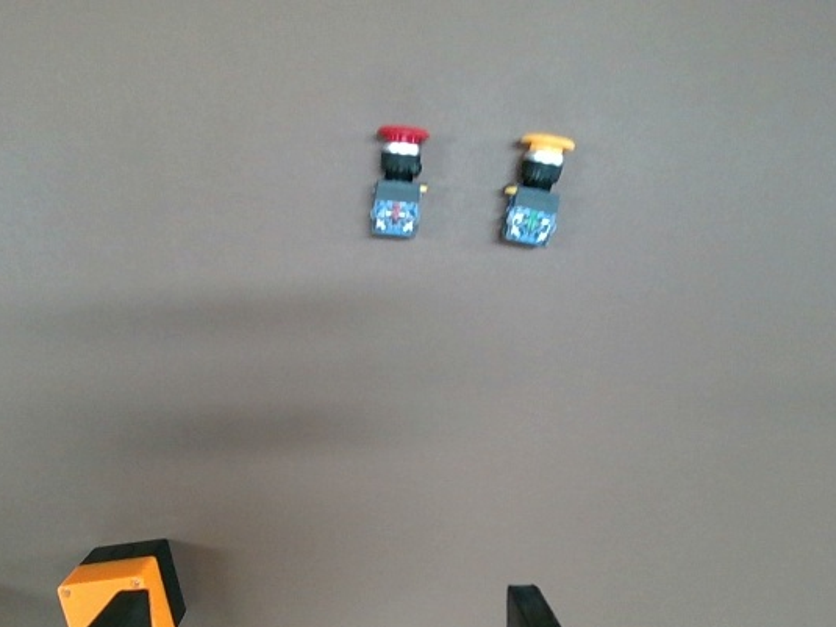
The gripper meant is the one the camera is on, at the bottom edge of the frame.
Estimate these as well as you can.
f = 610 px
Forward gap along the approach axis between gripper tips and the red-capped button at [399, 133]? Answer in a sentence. Along the tool axis, the red-capped button at [399, 133] sits beyond the tool tip by 29 centimeters.
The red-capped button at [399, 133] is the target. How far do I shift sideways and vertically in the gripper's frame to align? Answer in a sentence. To center the red-capped button at [399, 133] on the tool axis, the gripper moves 3 centimeters right and 20 centimeters up.
